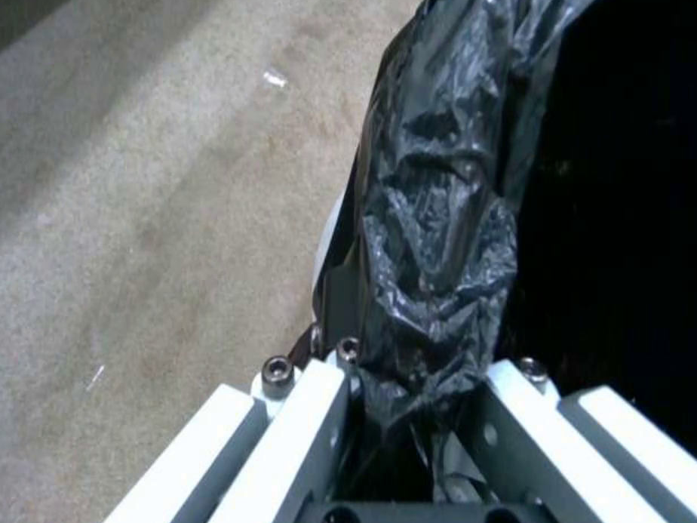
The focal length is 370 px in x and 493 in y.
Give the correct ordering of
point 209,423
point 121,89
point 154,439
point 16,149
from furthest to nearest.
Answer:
point 121,89 > point 16,149 > point 154,439 > point 209,423

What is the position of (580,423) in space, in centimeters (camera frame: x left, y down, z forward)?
(-5.0, 2.6, 8.0)

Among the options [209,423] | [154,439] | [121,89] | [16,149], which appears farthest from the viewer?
[121,89]

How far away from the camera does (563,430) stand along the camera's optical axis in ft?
0.241

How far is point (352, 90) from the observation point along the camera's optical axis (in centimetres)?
65.0

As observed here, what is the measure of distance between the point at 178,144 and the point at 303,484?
52.3cm

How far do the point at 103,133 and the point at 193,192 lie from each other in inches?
5.21

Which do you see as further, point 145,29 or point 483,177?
point 145,29

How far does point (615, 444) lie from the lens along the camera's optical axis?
0.073m

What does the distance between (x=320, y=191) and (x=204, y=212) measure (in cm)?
16.6

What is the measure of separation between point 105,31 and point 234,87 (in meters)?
0.196

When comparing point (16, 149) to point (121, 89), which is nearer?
point (16, 149)

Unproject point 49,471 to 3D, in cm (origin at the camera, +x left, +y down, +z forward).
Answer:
(28.9, 15.2, 35.0)

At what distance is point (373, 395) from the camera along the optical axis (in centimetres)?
8.5

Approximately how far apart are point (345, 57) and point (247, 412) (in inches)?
26.24

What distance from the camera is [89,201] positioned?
0.449 meters

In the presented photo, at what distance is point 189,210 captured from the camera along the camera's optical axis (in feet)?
1.585

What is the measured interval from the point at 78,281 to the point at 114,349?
0.248ft

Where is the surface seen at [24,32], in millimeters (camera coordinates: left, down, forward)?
(450, -239, 504)

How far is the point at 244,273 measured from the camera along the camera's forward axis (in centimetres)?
47.6

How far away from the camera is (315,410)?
0.257 ft

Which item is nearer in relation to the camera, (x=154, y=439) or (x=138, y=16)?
(x=154, y=439)

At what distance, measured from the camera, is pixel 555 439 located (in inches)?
2.82
